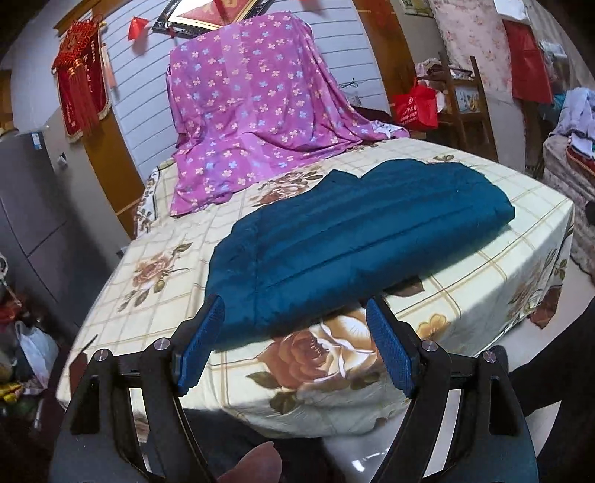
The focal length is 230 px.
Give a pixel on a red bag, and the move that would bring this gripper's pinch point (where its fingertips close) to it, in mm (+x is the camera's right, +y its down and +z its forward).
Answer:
(417, 108), offset (754, -867, 946)

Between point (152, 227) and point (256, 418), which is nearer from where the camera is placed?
point (256, 418)

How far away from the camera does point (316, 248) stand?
0.987ft

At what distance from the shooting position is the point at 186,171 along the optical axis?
3.119 feet

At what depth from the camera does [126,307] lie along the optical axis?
47.3 centimetres

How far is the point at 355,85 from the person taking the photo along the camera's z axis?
121.0 centimetres

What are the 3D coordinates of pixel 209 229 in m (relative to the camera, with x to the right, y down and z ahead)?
(-0.267, -0.046, 0.686)

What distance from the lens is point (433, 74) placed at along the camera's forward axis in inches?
35.71

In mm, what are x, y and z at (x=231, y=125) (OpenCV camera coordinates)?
(-346, -659, 1123)

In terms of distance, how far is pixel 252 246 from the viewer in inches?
15.24

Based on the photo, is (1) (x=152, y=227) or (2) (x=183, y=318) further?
(1) (x=152, y=227)

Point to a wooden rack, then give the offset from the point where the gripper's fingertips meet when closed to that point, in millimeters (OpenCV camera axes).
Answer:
[465, 104], offset (1064, -901, 791)

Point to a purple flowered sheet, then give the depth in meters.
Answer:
[253,112], 1.104 meters

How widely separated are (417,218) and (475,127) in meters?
1.453

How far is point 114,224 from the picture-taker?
4.392 ft

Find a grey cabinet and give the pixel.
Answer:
(30, 208)

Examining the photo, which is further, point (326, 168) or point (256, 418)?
point (326, 168)

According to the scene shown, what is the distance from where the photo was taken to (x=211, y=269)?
0.349 metres

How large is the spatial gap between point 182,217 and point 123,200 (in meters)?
0.773

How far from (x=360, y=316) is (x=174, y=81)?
1.385 m

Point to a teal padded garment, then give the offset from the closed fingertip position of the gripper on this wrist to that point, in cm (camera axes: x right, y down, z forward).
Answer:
(353, 230), offset (8.0, -5.2, 16.9)

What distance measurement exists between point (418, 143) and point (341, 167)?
0.392 m
